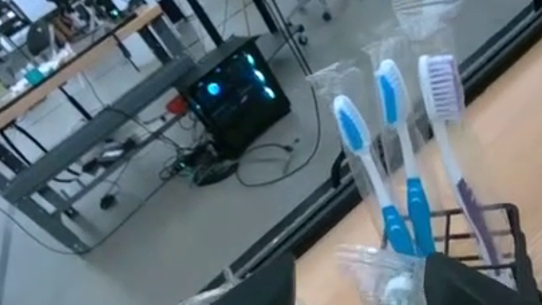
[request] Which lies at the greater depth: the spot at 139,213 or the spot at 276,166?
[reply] spot at 139,213
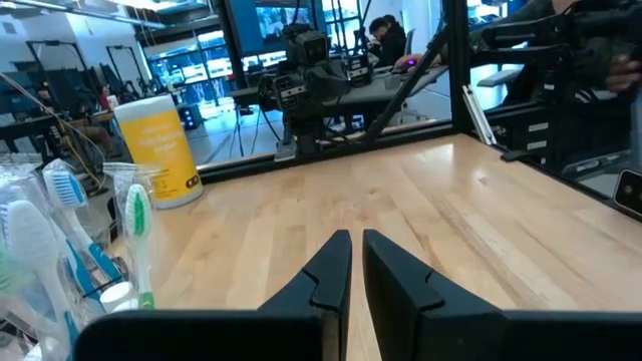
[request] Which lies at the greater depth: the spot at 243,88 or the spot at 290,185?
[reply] spot at 243,88
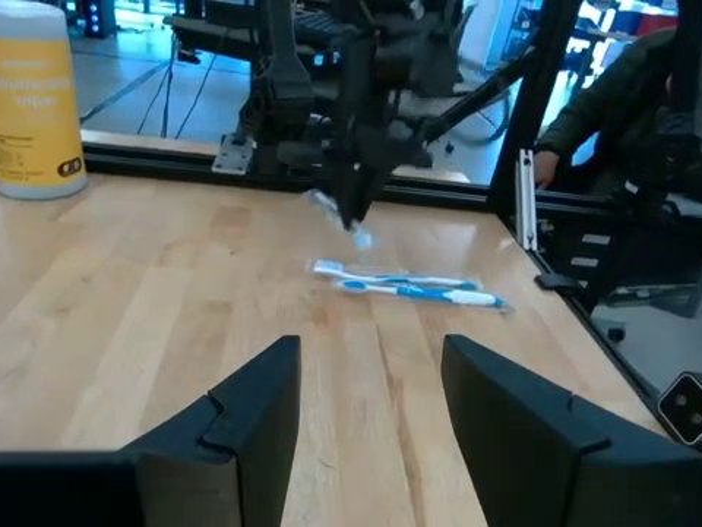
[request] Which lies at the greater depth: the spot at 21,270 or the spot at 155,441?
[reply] spot at 21,270
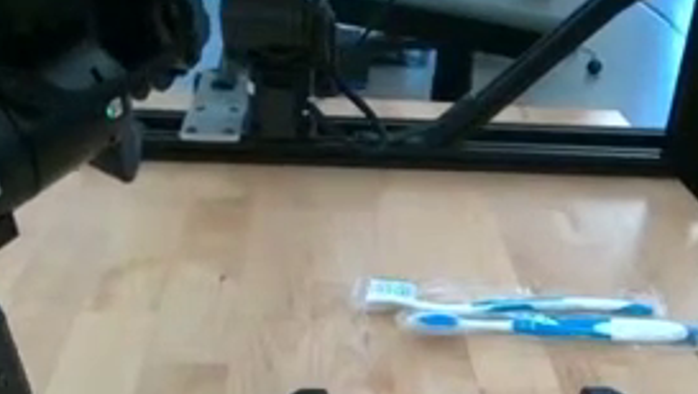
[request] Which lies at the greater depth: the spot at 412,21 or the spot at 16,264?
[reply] spot at 412,21
